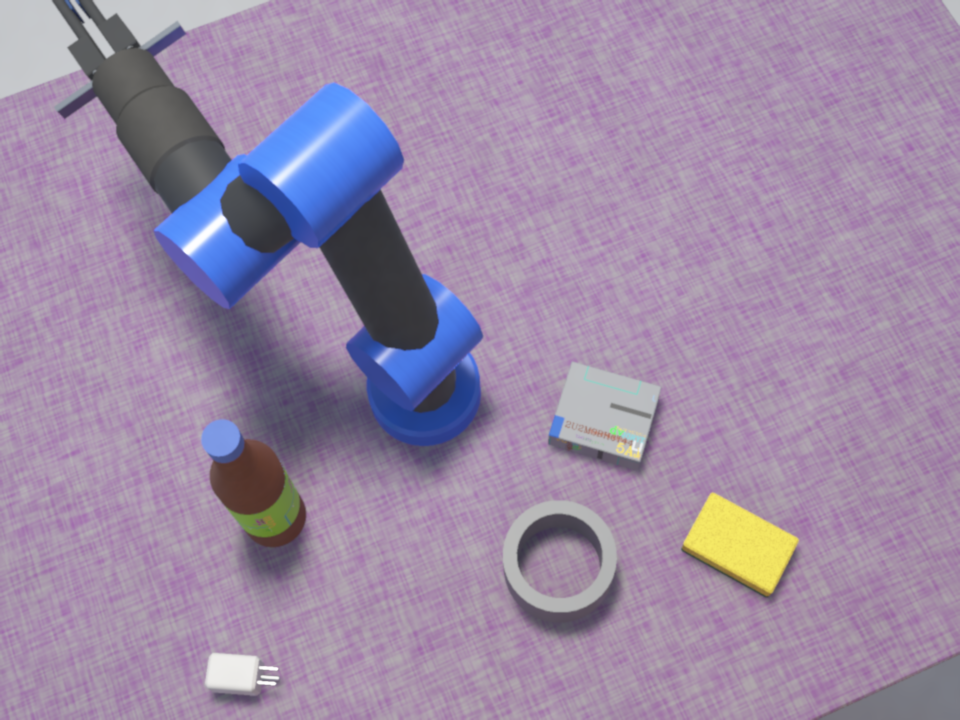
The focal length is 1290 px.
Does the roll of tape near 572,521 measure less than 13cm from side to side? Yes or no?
Yes

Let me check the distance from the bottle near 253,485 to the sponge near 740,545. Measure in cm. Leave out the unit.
43.8

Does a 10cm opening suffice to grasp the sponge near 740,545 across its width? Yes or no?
Yes

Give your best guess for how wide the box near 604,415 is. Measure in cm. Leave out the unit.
8.7

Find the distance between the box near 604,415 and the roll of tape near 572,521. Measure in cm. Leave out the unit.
10.7

